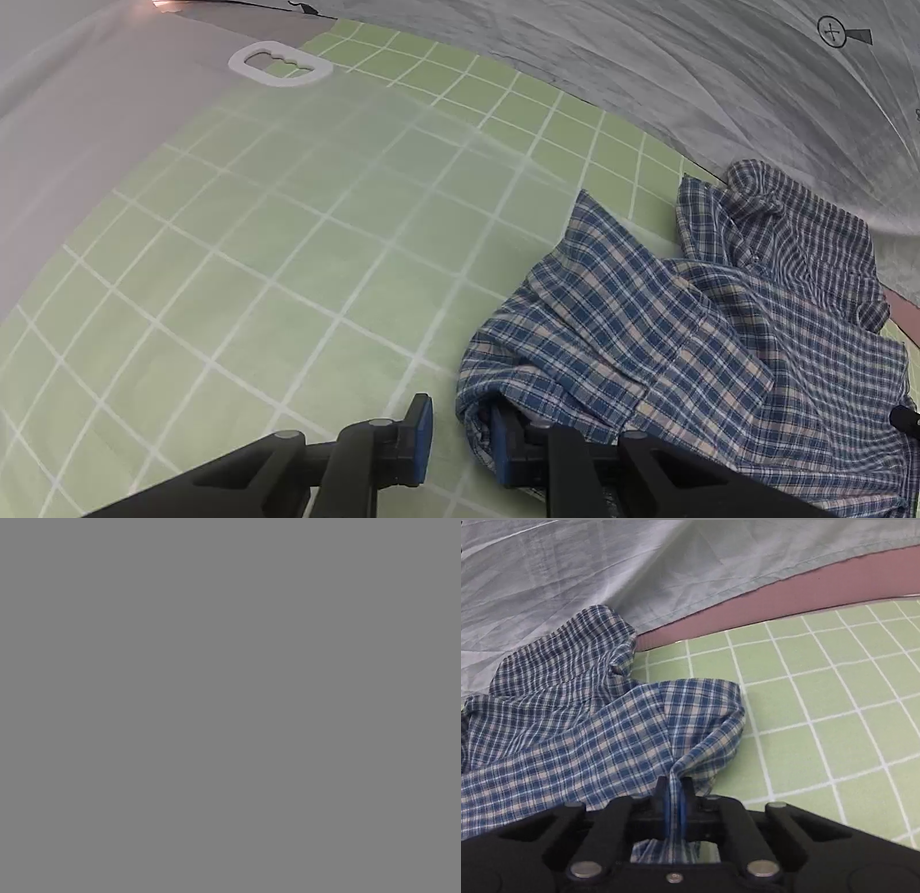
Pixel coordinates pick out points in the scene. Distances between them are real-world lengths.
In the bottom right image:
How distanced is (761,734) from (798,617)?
0.139 m

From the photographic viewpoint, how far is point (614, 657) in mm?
222

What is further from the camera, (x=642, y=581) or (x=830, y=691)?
(x=642, y=581)

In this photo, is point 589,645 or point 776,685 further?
point 589,645

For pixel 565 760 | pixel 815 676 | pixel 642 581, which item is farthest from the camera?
pixel 642 581

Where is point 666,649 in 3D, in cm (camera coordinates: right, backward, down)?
(-2.2, -27.7, -5.3)

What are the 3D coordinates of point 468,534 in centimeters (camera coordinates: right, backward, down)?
(-20.8, -19.2, -16.5)

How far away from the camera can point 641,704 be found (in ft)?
0.600

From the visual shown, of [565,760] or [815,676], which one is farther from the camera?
[815,676]

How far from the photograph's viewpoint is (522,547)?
0.703 feet

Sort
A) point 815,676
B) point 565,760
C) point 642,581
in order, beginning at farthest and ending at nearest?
point 642,581 → point 815,676 → point 565,760

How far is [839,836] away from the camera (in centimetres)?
6.8

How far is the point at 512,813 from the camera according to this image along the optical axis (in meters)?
0.162

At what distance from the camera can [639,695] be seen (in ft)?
0.607

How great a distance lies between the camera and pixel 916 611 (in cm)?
23.9

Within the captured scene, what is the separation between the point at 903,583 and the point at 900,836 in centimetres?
27.1

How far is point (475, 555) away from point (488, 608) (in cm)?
6.5

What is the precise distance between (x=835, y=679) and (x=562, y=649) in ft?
0.797

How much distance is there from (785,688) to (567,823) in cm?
18.0

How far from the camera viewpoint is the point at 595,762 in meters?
0.179

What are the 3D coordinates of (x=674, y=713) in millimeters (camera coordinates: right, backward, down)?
(-10, -180, 4)

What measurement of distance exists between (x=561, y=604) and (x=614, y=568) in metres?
0.066

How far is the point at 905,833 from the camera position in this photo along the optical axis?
0.125 m
